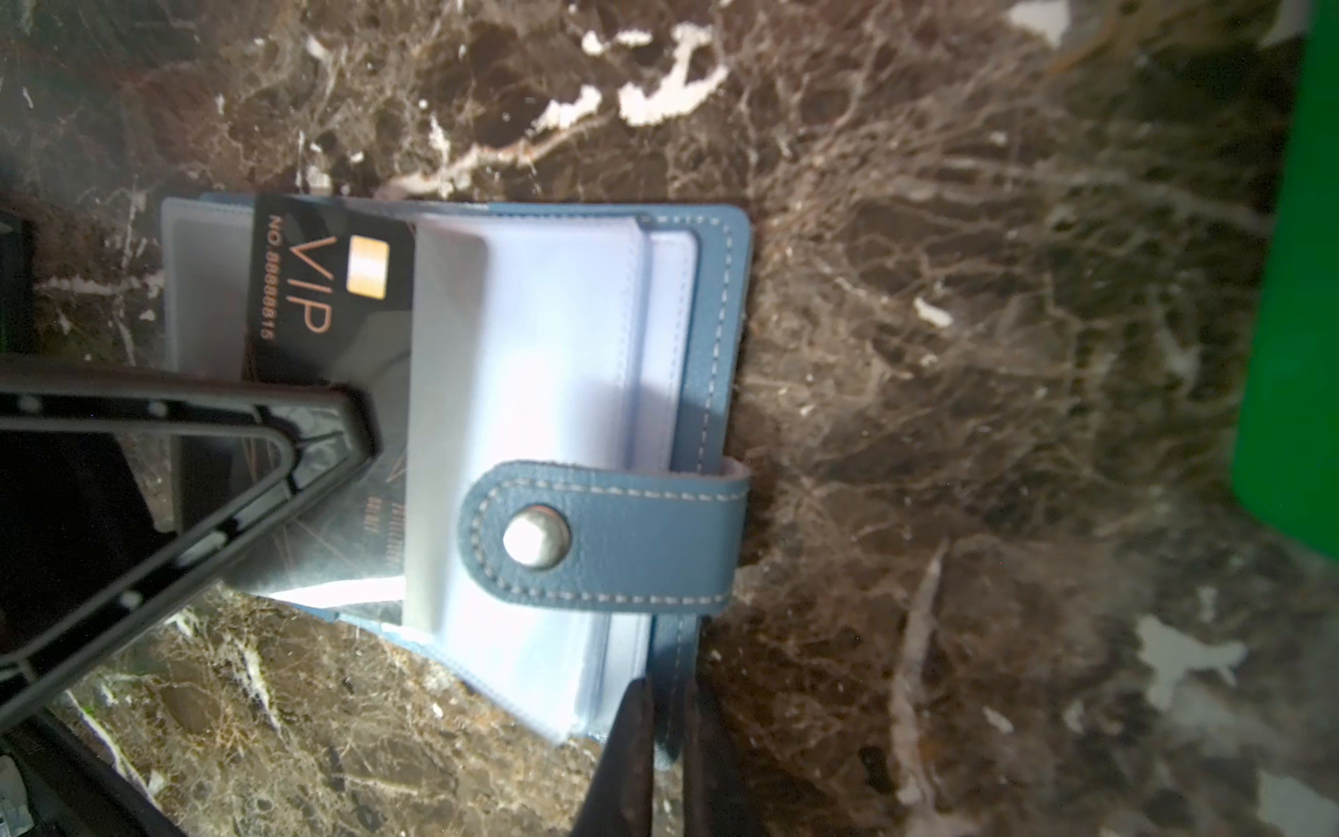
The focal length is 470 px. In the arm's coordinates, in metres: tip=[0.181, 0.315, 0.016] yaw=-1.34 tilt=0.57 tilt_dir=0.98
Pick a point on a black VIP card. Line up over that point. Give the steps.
Black VIP card: at (332, 259)
Where the gripper would land: (669, 689)
Error right in the image ≈ -0.069 m
Error up in the image ≈ 0.085 m
Image right, in the arm's axes = (cos(yaw), sin(yaw)) = (cos(-1.34), sin(-1.34)) = (0.229, -0.973)
Image up, in the arm's axes = (-sin(yaw), cos(yaw)) = (0.973, 0.229)
Move = error right × image right + error up × image up = -0.069 × (0.229, -0.973) + 0.085 × (0.973, 0.229) = (0.067, 0.087) m
New position = tip + move = (0.181, 0.315) + (0.067, 0.087) = (0.248, 0.402) m
Length of the move = √(0.067² + 0.087²) = 0.110 m
Already lined up (within 0.02 m)? 0.110 ≥ 0.02, so no
